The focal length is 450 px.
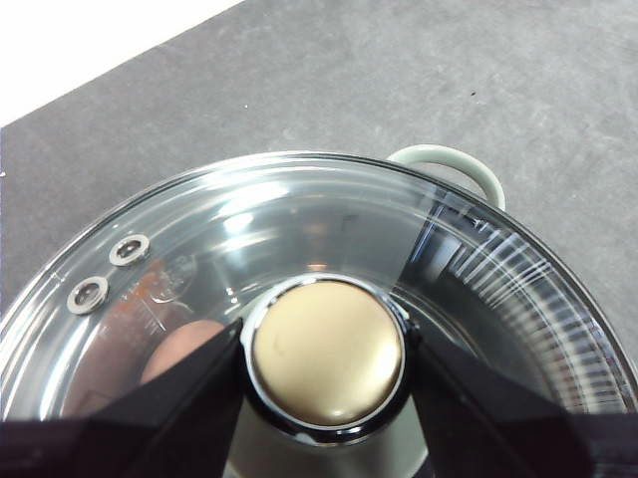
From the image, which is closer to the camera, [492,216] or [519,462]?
[519,462]

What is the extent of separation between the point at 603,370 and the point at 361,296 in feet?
0.420

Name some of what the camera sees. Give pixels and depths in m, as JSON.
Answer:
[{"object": "knob", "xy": [328, 353], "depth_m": 0.104}]

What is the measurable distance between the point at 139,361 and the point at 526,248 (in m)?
0.173

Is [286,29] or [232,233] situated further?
[286,29]

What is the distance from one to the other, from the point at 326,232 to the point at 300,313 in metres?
0.111

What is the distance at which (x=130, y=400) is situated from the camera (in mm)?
85

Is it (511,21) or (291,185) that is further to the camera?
(511,21)

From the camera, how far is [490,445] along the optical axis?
0.075 metres

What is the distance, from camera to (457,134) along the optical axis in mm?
423

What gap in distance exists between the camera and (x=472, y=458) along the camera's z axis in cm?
8.3

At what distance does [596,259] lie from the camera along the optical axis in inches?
13.96

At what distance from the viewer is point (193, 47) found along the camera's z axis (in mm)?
482

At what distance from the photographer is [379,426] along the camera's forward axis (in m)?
0.100

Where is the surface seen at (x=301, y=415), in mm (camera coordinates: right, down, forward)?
(-5, 38, 98)

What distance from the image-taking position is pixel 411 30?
504 millimetres

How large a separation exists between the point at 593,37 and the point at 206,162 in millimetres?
443

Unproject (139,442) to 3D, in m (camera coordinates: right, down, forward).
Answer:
(-0.027, 0.030, 0.067)
